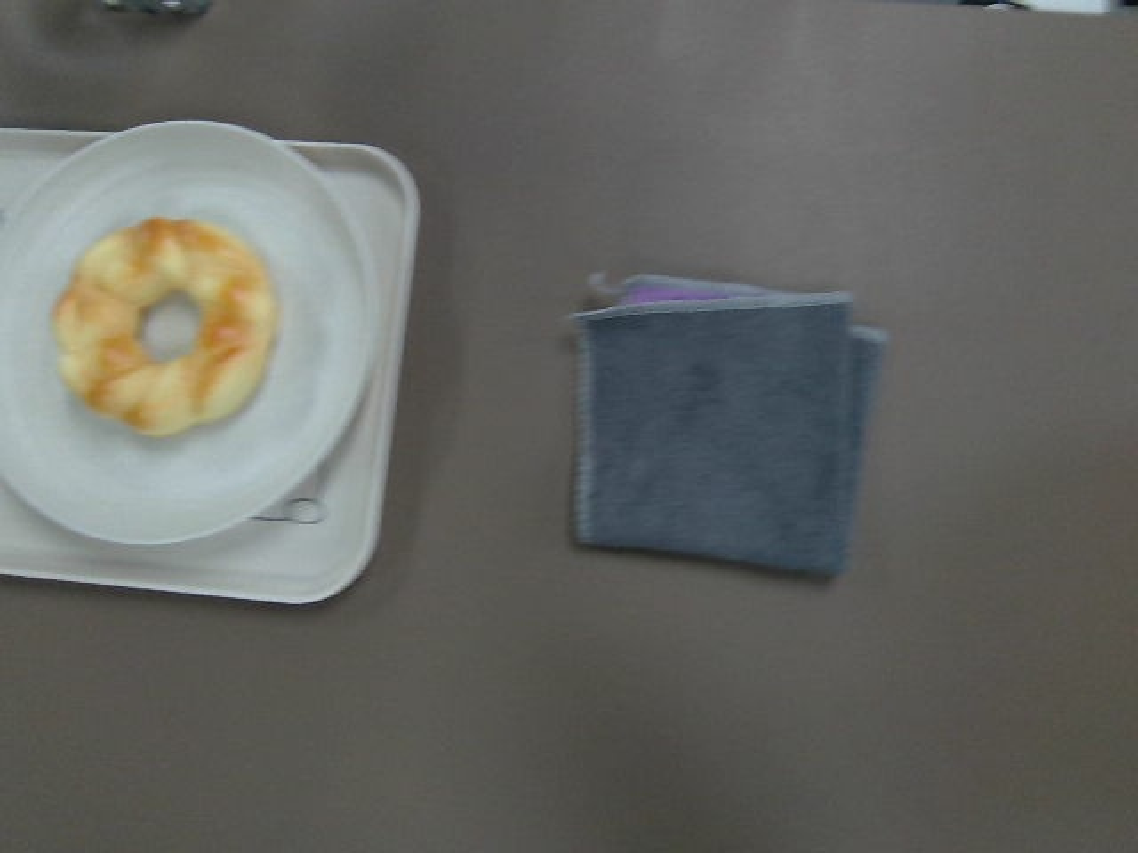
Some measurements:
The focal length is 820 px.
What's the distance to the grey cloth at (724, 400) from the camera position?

37.8 centimetres

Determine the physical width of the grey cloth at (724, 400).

12.9 centimetres

